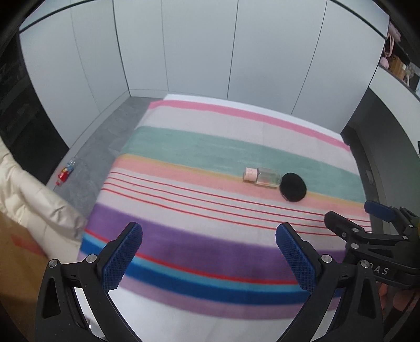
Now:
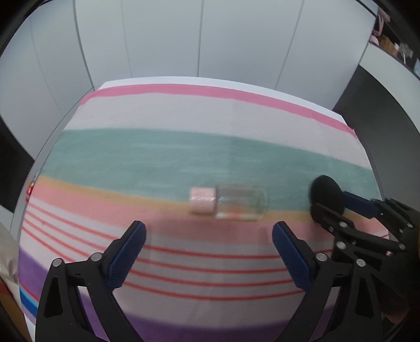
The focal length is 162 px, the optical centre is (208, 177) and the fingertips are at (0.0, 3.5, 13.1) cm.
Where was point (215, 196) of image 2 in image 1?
[257, 173]
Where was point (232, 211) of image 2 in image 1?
[264, 182]
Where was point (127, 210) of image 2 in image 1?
[209, 178]
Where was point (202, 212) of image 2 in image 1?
[250, 180]
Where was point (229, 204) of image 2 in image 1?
[263, 178]
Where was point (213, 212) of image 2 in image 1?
[255, 181]
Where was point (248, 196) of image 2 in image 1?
[272, 176]
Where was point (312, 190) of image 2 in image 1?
[308, 179]
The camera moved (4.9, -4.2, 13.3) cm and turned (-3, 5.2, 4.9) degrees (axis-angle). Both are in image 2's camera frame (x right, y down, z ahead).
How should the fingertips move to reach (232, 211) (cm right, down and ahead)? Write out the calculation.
Match in image 1: (264, 182)
Lens distortion: small
Without the rotation = (264, 182) rotated by (3, -5.2, -4.9) degrees = (248, 169)
Parallax in y = 169 − 211 = -42 px
Pixels from centre = 169 − 177 = -8 px
Depth = (focal length × move down − pixels from centre × move ahead) / parallax = (162 × (-4.2) − (-8) × 13.3) / (-42) = (-680.4 − (-106.4)) / (-42) = -574 / (-42) = 13.7 cm
Right of the camera = (x − centre x) × depth / focal length = (232 − 208) × 13.7 / 162 = 2.0 cm
Down from the camera = (y − centre y) × depth / focal length = (211 − 177) × 13.7 / 162 = 2.9 cm
From the fingertips = (right, down, depth) − fingertips = (2.0, 2.9, 13.7) − (0.0, 3.5, 13.1) = (2.0, -0.6, 0.6) cm
If I closed now, would that point be between the fingertips? maybe
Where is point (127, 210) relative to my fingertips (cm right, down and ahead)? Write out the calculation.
Match in image 1: (209, 178)
Lens distortion: too large to triangulate
Estimated depth ≈ 13.1 cm
Right of the camera ≈ -7.3 cm
Down from the camera ≈ 3.0 cm
From the fingertips = (right, down, depth) − fingertips = (-7.3, 3.0, 13.1) − (0.0, 3.5, 13.1) = (-7.3, -0.5, 0.0) cm
If I closed now, would that point be between the fingertips? no
